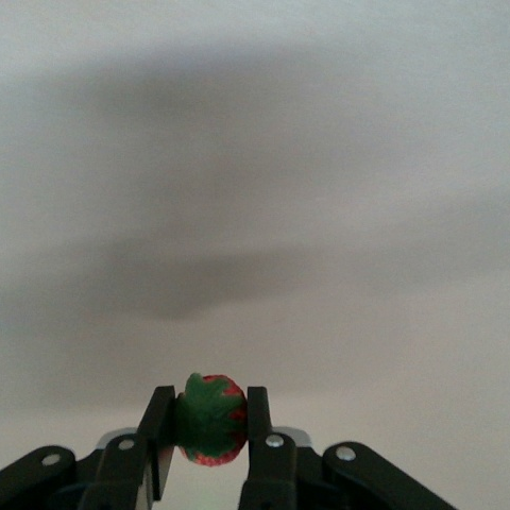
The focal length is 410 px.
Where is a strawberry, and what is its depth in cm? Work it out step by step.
Location: (210, 411)
Edge pixels: (210, 375), (210, 465)
Apparent size = 465 - 375 = 90 px
Actual size: about 3.3 cm
Distance = focal length * actual size / apparent size = 410 * 3.3 / 90 = 15.0 cm
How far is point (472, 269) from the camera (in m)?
0.254
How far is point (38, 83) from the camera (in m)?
0.213
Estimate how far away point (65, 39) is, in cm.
20.2
